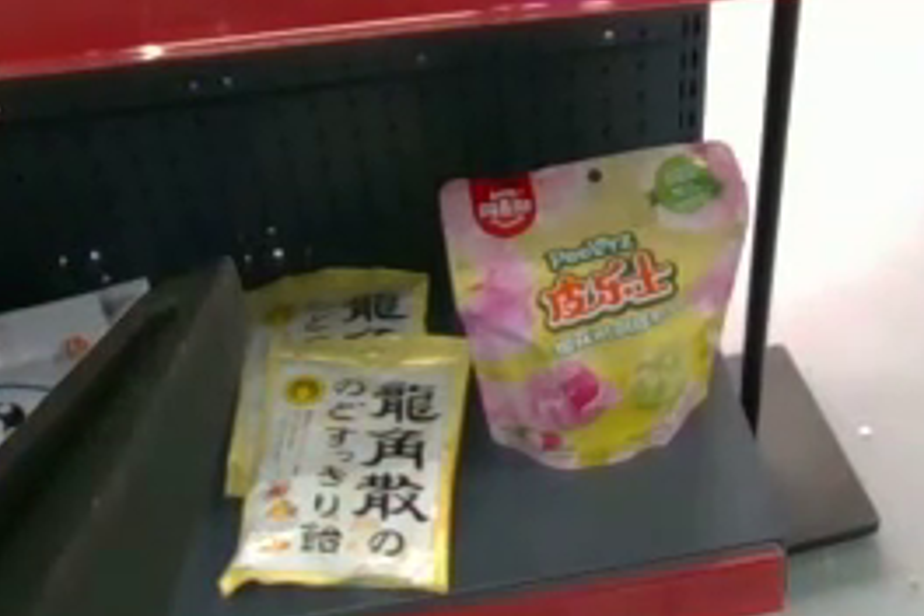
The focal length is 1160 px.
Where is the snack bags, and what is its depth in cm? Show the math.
Location: (596, 309)
Endpoints: (467, 333), (733, 288)
Span in the image = sqrt((733 - 467)^2 + (333 - 288)^2) = 270 px
Real span ≈ 16.2 cm
Depth = focal length * real span / span in the image = 1160 * 16.2 / 270 = 69.6 cm
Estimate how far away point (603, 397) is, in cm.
71.0
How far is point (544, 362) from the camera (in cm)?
68.6
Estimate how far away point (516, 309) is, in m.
0.66
